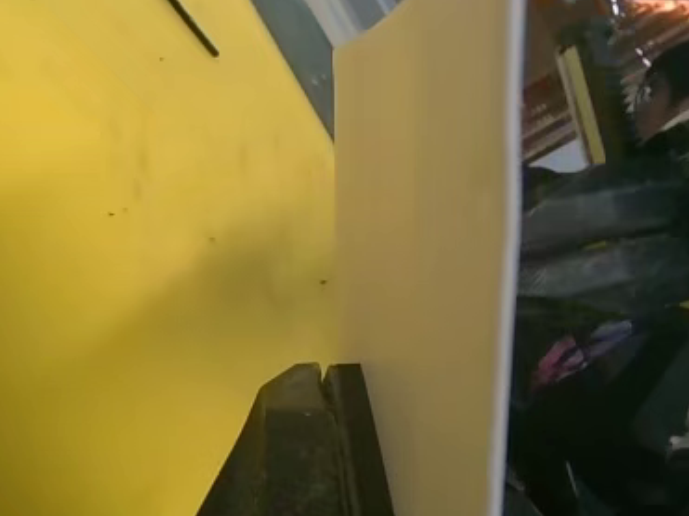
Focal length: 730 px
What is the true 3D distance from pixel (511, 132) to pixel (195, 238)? 18.9 cm.
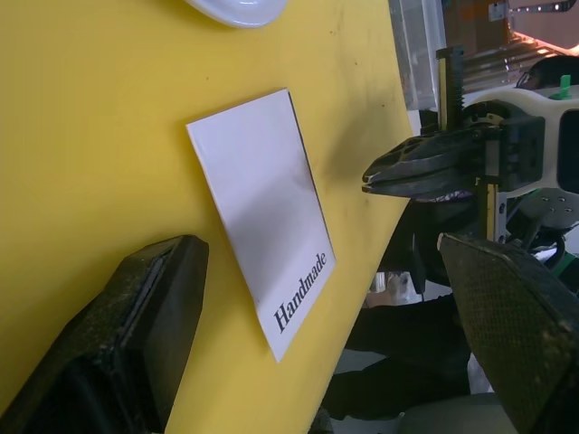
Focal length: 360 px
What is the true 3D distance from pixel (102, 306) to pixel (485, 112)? 21.2 cm.
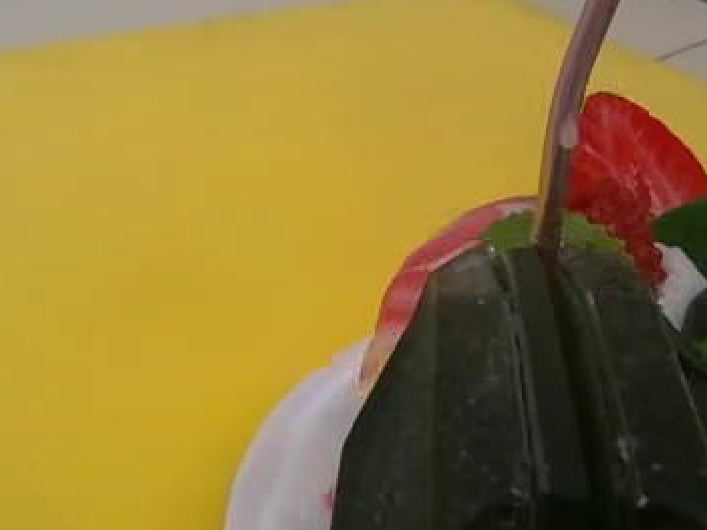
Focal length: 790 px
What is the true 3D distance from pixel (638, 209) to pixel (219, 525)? 10.3 cm.
